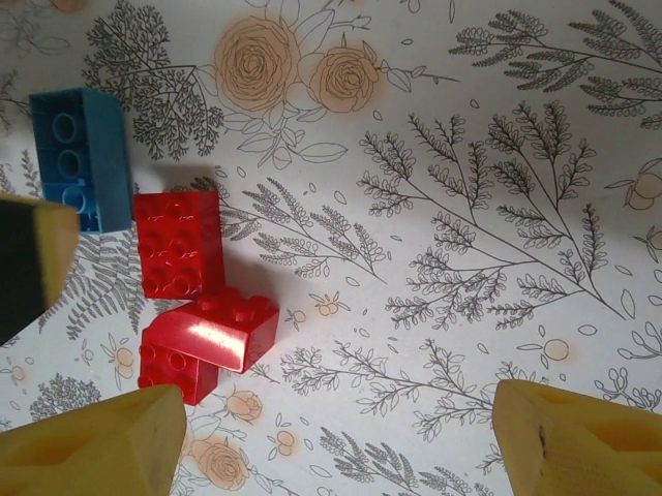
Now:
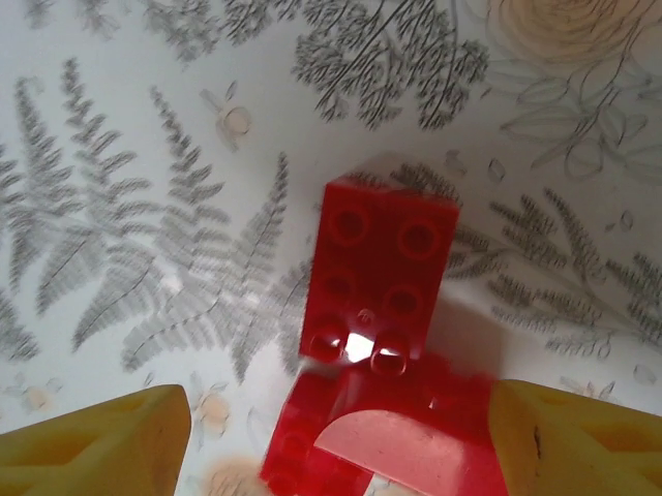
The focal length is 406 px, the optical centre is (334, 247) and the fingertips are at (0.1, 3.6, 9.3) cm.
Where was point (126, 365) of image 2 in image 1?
[70, 336]
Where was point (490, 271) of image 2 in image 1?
[253, 232]
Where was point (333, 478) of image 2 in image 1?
[172, 369]
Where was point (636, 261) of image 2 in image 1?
[324, 211]
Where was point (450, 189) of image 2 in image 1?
[221, 187]
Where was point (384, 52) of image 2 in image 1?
[174, 120]
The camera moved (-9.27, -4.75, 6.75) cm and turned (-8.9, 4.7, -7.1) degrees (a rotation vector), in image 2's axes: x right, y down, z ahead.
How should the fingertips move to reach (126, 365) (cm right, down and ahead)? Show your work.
Same point in image 1: (70, 336)
Lens distortion: small
Corrected for the turn = (70, 336) rotated by (8.9, -4.7, 7.1) degrees = (19, 238)
Disparity in y = 238 − 365 = -127 px
Pixels from centre = 238 − 247 = -9 px
Depth = (focal length × move down − pixels from centre × move ahead) / disparity = (406 × (-4.75) − (-9) × 6.75) / (-127) = (-1928.5 − (-60.75)) / (-127) = -1867.75 / (-127) = 14.7 cm
Right of the camera = (x − centre x) × depth / focal length = (126 − 334) × 14.7 / 406 = -7.5 cm
Down from the camera = (y − centre y) × depth / focal length = (365 − 247) × 14.7 / 406 = 4.3 cm
Offset = (right, down, depth) − fingertips = (-7.5, 4.3, 14.7) − (0.1, 3.6, 9.3) = (-7.6, 0.7, 5.4) cm
Would the fingertips close on that exact spot? no
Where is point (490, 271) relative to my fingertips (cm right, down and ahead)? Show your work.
Same point in image 1: (253, 232)
Lens distortion: small
Corrected for the turn = (253, 232) rotated by (8.9, -4.7, 7.1) degrees = (222, 155)
Disparity in x = 222 − 490 = -268 px
Pixels from centre = 222 − 334 = -112 px
Depth = (focal length × move right − pixels from centre × move ahead) / disparity = (406 × (-9.27) − (-112) × 6.75) / (-268) = (-3763.62 − (-756)) / (-268) = -3007.62 / (-268) = 11.2 cm
Right of the camera = (x − centre x) × depth / focal length = (490 − 334) × 11.2 / 406 = 4.3 cm
Down from the camera = (y − centre y) × depth / focal length = (271 − 247) × 11.2 / 406 = 0.7 cm
Offset = (right, down, depth) − fingertips = (4.3, 0.7, 11.2) − (0.1, 3.6, 9.3) = (4.2, -2.9, 1.9) cm
Would the fingertips close on that exact spot? no
